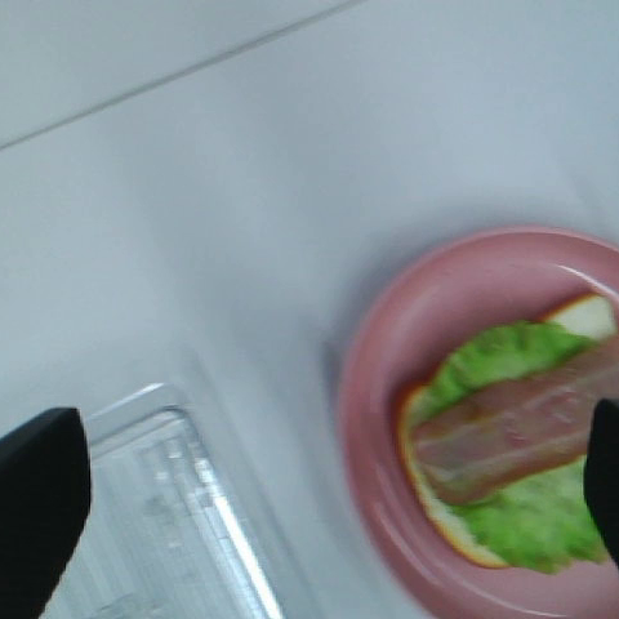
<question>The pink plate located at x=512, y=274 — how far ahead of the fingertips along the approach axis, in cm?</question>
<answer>21 cm</answer>
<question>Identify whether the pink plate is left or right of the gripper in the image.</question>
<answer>right</answer>
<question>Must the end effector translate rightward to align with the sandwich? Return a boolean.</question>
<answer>true</answer>
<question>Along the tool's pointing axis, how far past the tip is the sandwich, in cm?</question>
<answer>16 cm</answer>
